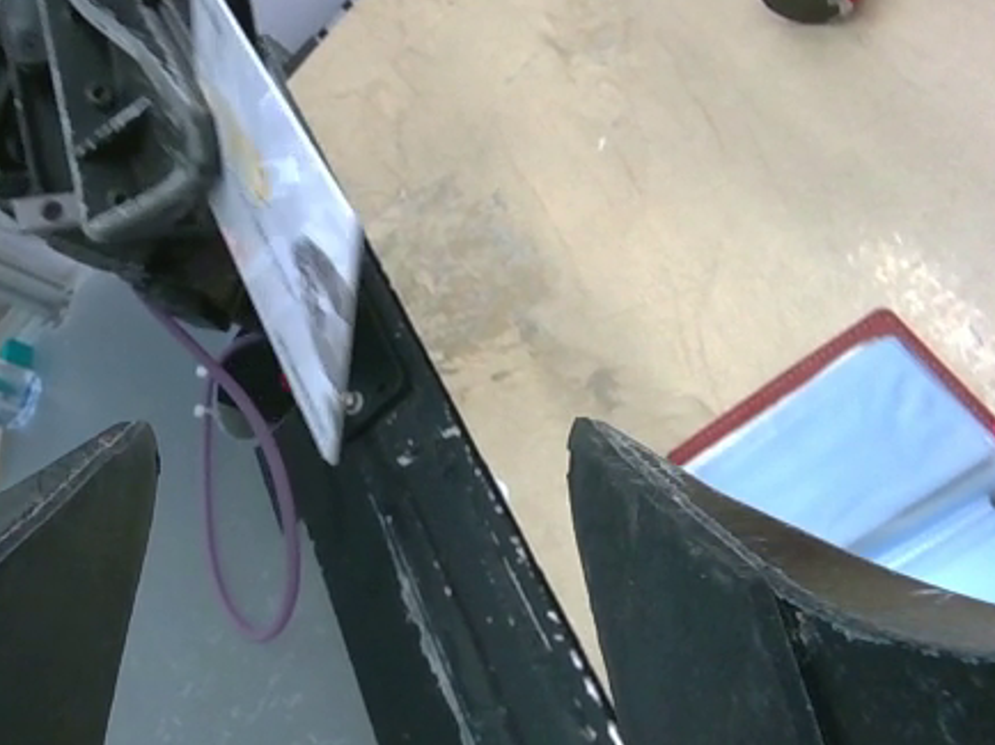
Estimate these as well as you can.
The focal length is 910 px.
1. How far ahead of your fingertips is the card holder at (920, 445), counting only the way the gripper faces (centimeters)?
Roughly 8.4cm.
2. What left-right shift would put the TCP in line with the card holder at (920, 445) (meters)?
Roughly 0.191m right for the card holder at (920, 445).
